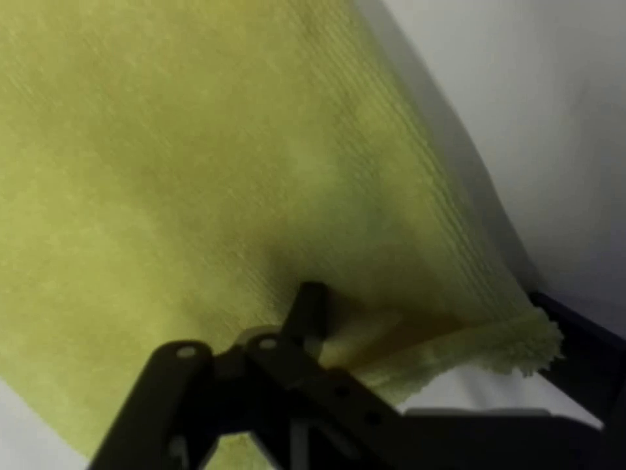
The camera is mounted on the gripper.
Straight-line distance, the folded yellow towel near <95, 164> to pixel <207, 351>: 7.1 cm.
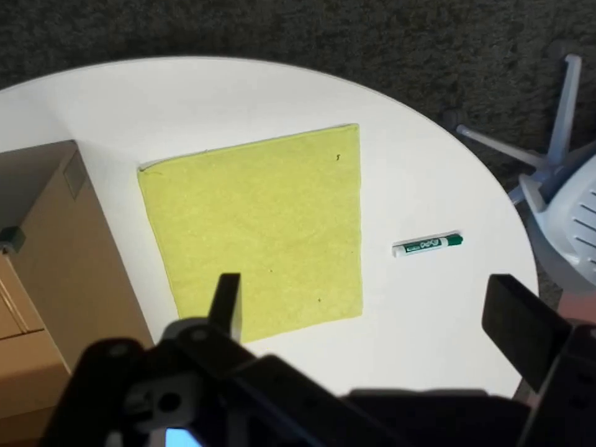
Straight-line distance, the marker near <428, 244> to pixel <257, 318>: 31.3 cm.
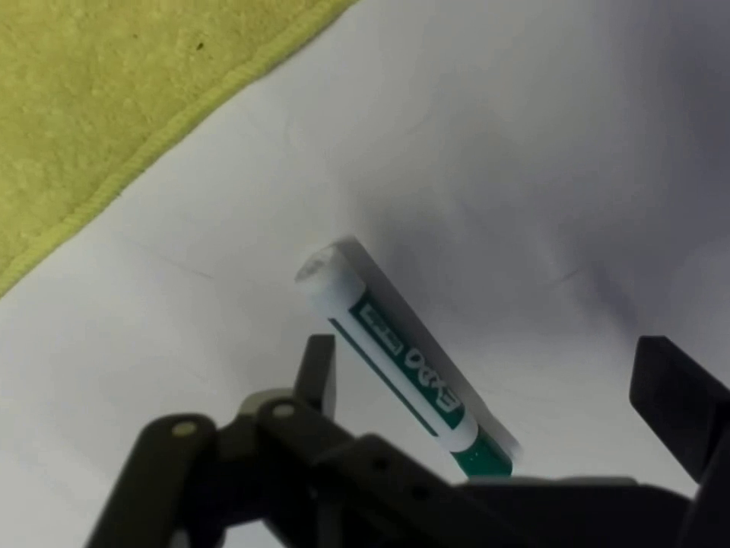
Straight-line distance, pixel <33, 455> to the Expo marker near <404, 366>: 15.7 cm.
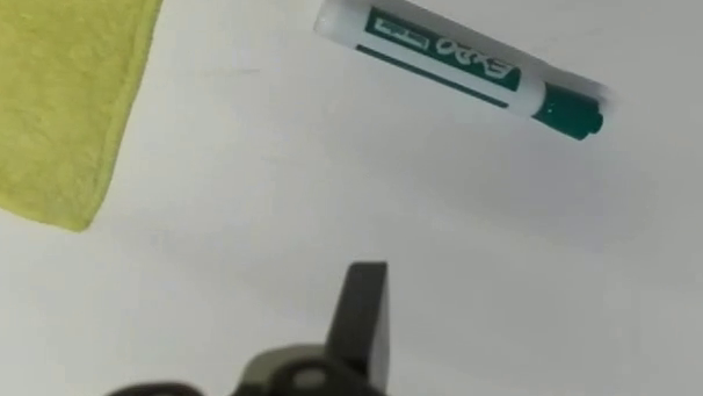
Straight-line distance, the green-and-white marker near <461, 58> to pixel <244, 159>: 10.0 cm.
